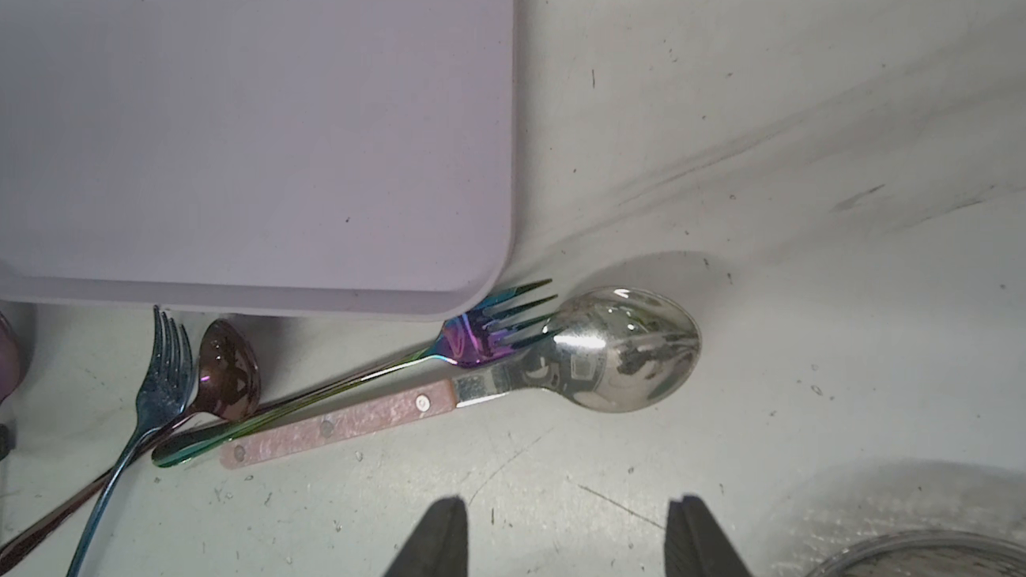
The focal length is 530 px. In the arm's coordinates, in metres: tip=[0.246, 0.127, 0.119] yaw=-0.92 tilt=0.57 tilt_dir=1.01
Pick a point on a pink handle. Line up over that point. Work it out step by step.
Pink handle: pixel (619, 347)
Spot straight below the gripper: (631, 403)
Error right in the image ≈ -0.003 m
Error up in the image ≈ 0.017 m
Image right, in the arm's axes = (cos(yaw), sin(yaw)) = (cos(-0.92), sin(-0.92)) = (0.606, -0.796)
Image up, in the arm's axes = (-sin(yaw), cos(yaw)) = (0.796, 0.606)
Move = error right × image right + error up × image up = -0.003 × (0.606, -0.796) + 0.017 × (0.796, 0.606) = (0.012, 0.013) m
New position = tip + move = (0.246, 0.127) + (0.012, 0.013) = (0.258, 0.140) m
Length of the move = √(0.012² + 0.013²) = 0.018 m
Lined up before the move (within 0.02 m)? 0.018 < 0.02, so yes
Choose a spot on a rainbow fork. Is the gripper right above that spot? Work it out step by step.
Rainbow fork: pixel (487, 325)
Spot straight below the gripper: (631, 403)
Error right in the image ≈ -0.057 m
Error up in the image ≈ 0.021 m
Image right, in the arm's axes = (cos(yaw), sin(yaw)) = (cos(-0.92), sin(-0.92)) = (0.606, -0.796)
Image up, in the arm's axes = (-sin(yaw), cos(yaw)) = (0.796, 0.606)
Move = error right × image right + error up × image up = -0.057 × (0.606, -0.796) + 0.021 × (0.796, 0.606) = (-0.018, 0.058) m
New position = tip + move = (0.246, 0.127) + (-0.018, 0.058) = (0.228, 0.185) m
Length of the move = √((-0.018)² + 0.058²) = 0.061 m
Lined up (within 0.02 m)? 0.061 ≥ 0.02, so no
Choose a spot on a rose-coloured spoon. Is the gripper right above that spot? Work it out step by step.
Rose-coloured spoon: pixel (230, 369)
Spot straight below the gripper: (631, 403)
Error right in the image ≈ -0.169 m
Error up in the image ≈ 0.001 m
Image right, in the arm's axes = (cos(yaw), sin(yaw)) = (cos(-0.92), sin(-0.92)) = (0.606, -0.796)
Image up, in the arm's axes = (-sin(yaw), cos(yaw)) = (0.796, 0.606)
Move = error right × image right + error up × image up = -0.169 × (0.606, -0.796) + 0.001 × (0.796, 0.606) = (-0.102, 0.135) m
New position = tip + move = (0.246, 0.127) + (-0.102, 0.135) = (0.144, 0.262) m
Length of the move = √((-0.102)² + 0.135²) = 0.169 m
Lined up (within 0.02 m)? 0.169 ≥ 0.02, so no
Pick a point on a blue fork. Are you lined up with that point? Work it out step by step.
Blue fork: pixel (160, 372)
Spot straight below the gripper: (631, 403)
Error right in the image ≈ -0.211 m
Error up in the image ≈ -0.004 m
Image right, in the arm's axes = (cos(yaw), sin(yaw)) = (cos(-0.92), sin(-0.92)) = (0.606, -0.796)
Image up, in the arm's axes = (-sin(yaw), cos(yaw)) = (0.796, 0.606)
Move = error right × image right + error up × image up = -0.211 × (0.606, -0.796) + (-0.004) × (0.796, 0.606) = (-0.131, 0.166) m
New position = tip + move = (0.246, 0.127) + (-0.131, 0.166) = (0.115, 0.293) m
Length of the move = √((-0.131)² + 0.166²) = 0.211 m
Lined up (within 0.02 m)? 0.211 ≥ 0.02, so no
